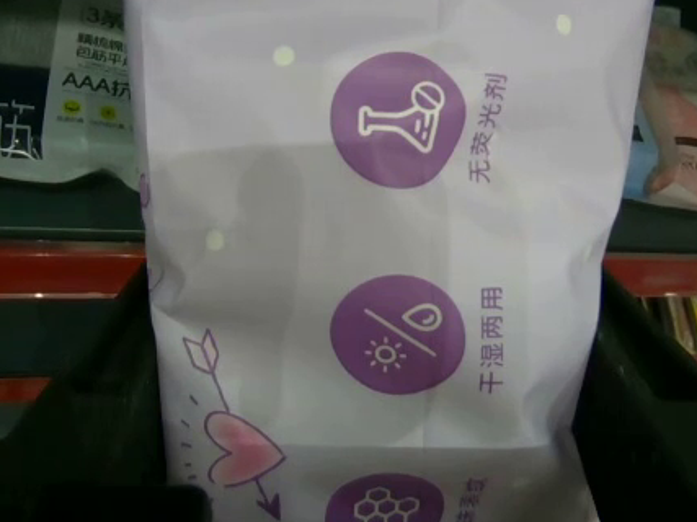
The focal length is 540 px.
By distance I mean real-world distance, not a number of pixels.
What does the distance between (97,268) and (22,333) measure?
43.3 centimetres

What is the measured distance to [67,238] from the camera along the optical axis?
0.309 meters

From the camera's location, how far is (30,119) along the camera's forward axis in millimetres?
284

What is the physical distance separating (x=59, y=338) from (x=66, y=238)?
0.416 metres

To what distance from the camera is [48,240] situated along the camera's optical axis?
12.06 inches

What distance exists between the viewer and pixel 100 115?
299 millimetres

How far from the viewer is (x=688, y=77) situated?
452mm

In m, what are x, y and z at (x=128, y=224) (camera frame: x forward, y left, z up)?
(0.319, 0.135, 0.022)

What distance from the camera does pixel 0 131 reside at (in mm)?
279

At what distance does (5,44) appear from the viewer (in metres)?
0.299

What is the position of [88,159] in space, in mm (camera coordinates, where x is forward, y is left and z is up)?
(294, 148, 58)

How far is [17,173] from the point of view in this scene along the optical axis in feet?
0.929

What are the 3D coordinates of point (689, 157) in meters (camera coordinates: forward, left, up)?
(0.421, -0.261, 0.080)

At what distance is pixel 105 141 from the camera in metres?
0.296
